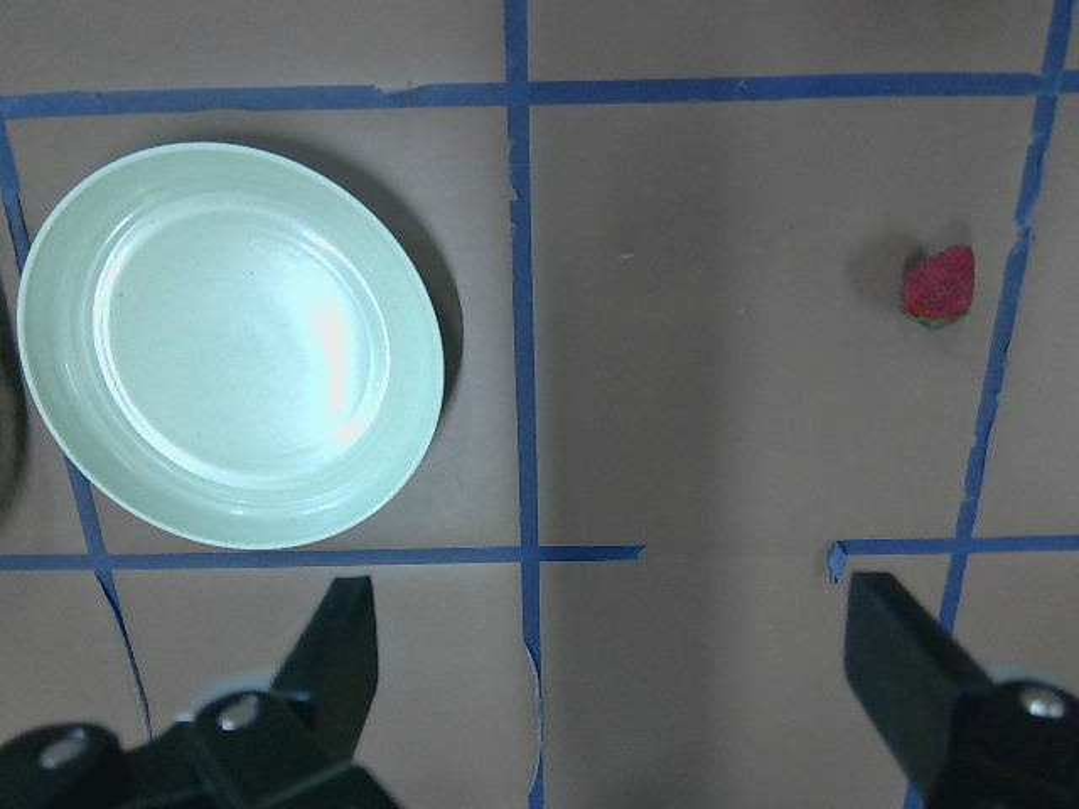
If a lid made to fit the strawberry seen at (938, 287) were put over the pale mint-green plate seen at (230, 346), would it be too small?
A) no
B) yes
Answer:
B
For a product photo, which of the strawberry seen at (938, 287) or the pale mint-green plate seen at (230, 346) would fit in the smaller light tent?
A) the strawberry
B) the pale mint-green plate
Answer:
A
